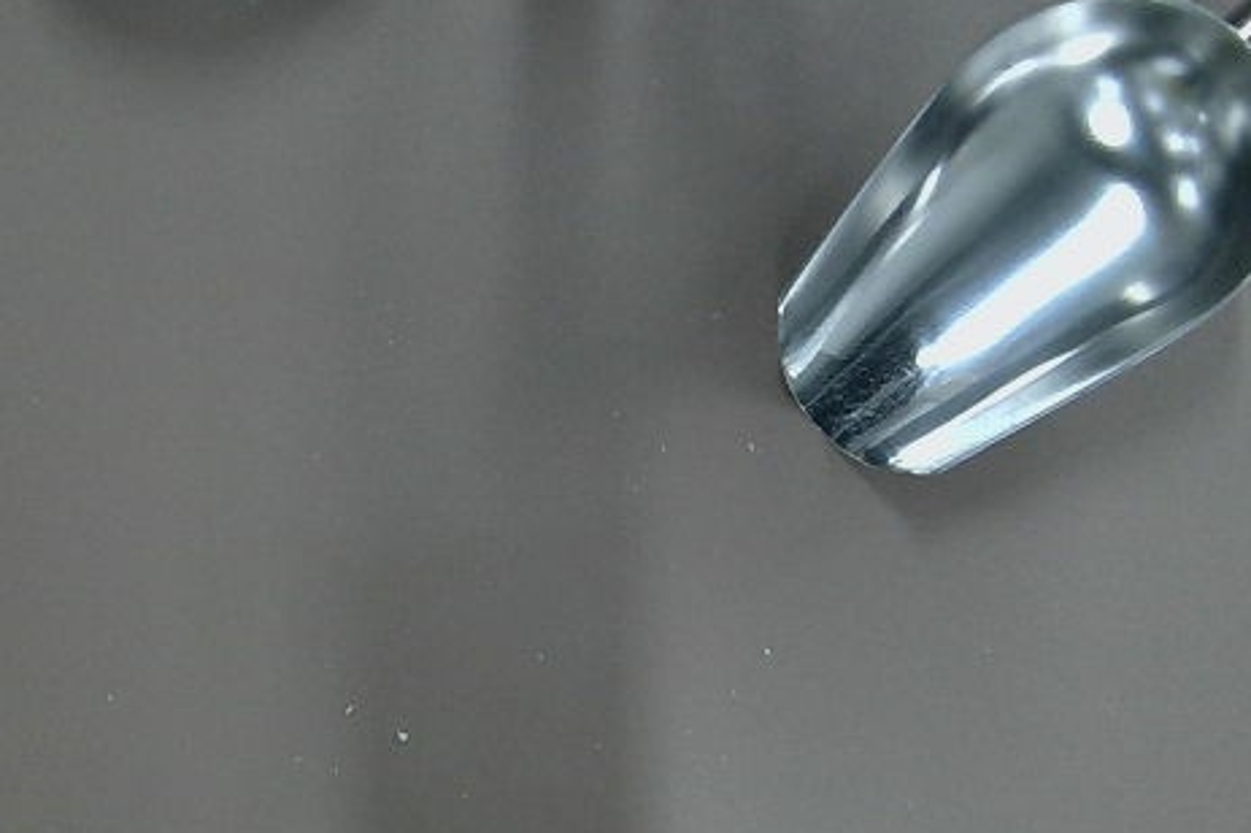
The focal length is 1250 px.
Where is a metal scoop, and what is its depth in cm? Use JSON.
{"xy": [1092, 179], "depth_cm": 35.3}
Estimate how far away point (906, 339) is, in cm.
36.4
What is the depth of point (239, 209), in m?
0.416
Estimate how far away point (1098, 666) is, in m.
0.368
